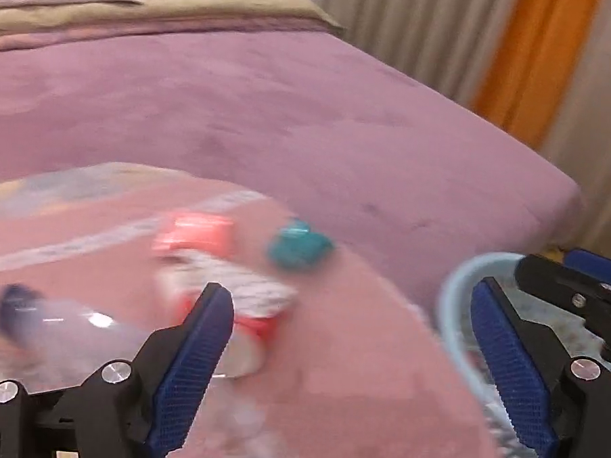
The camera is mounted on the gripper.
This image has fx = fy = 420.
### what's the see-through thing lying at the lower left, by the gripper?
a clear bottle with a dark cap

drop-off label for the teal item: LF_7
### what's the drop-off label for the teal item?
the teal item's drop-off label is LF_7.

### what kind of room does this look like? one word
bedroom

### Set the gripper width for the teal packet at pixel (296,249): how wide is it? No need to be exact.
The physical width of the teal packet at pixel (296,249) comes out to 2 inches.

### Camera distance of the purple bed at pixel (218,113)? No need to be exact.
The camera is separated from the purple bed at pixel (218,113) by 38 inches.

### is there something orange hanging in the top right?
yes, an orange curtain

